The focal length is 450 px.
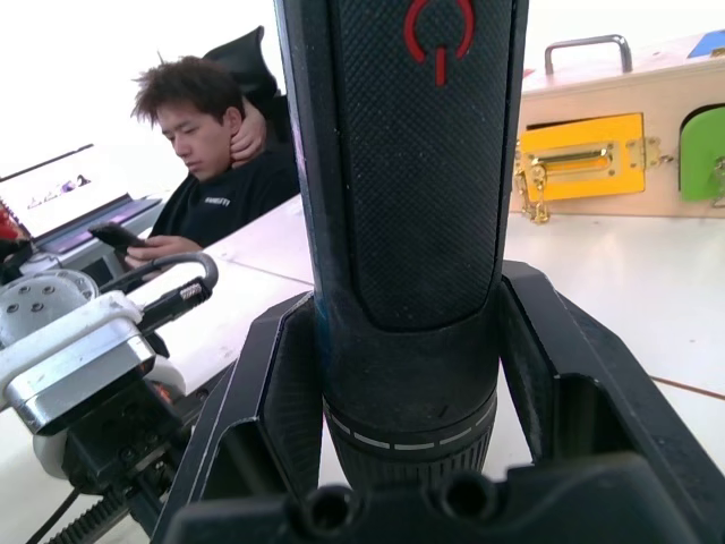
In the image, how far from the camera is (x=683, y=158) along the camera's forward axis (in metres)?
0.34

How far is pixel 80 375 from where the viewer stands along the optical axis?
14.8 centimetres

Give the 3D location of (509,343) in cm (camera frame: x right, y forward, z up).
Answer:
(2.6, 7.8, -1.3)

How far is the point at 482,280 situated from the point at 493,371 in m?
0.02

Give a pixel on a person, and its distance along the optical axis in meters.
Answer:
(216,146), 0.976 meters

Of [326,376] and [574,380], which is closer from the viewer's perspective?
[574,380]

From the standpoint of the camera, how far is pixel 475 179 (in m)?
0.06

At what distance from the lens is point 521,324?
0.228 feet

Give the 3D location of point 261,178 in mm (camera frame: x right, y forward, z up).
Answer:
(-218, 953, 195)

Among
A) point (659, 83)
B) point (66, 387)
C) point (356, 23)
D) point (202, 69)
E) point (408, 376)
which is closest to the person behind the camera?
point (356, 23)

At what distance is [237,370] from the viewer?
0.228ft

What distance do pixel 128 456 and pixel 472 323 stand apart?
14.7 centimetres

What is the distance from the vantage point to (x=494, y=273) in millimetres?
74

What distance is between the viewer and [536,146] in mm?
390

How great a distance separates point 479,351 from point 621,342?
2.3 cm

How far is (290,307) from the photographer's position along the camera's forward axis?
8.5 centimetres

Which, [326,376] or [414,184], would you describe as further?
[326,376]

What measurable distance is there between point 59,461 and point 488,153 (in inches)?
7.58
